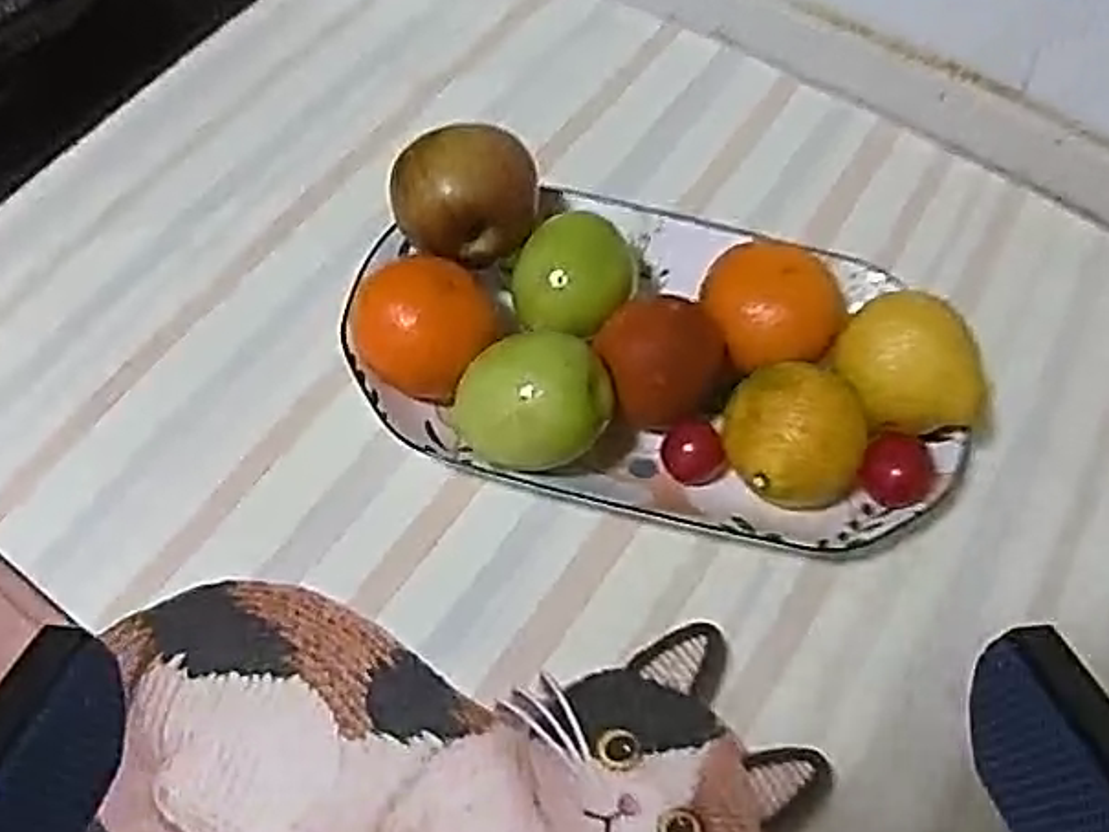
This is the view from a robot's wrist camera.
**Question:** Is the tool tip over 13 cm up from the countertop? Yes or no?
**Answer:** yes

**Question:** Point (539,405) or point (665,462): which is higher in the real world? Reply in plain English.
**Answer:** It's point (539,405).

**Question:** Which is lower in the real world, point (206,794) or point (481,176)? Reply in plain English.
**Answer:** Point (206,794) is lower.

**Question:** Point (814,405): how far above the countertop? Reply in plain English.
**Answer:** Its height is 6.0 cm.

